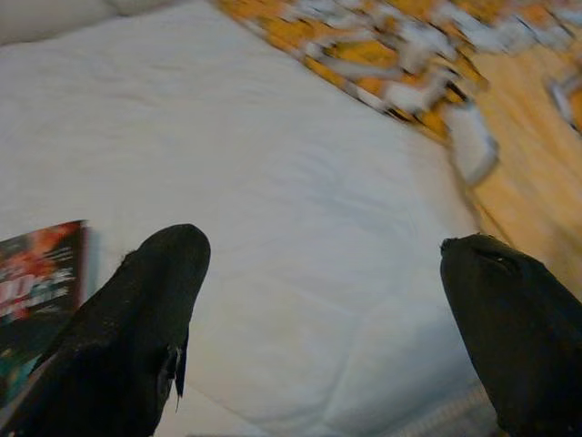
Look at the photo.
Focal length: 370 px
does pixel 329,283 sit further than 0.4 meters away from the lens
nope
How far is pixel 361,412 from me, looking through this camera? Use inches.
about 11.1 inches
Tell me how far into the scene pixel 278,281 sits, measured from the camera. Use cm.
about 32.7 centimeters
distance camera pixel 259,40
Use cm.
about 74.1 centimeters
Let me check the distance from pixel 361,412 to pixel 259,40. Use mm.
about 697 millimeters
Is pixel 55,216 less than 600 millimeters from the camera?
yep
